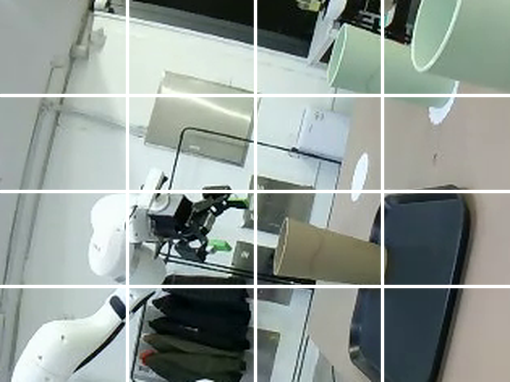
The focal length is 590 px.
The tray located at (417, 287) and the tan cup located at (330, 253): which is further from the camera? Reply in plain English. That would be the tan cup.
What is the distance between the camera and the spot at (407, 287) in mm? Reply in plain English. I'd say 733 mm.
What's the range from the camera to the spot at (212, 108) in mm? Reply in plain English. 4580 mm from the camera.
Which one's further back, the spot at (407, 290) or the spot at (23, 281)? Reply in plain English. It would be the spot at (23, 281).
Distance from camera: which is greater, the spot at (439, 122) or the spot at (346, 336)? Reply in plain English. The spot at (346, 336) is farther.
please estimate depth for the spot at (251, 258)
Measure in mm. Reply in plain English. Roughly 4566 mm.
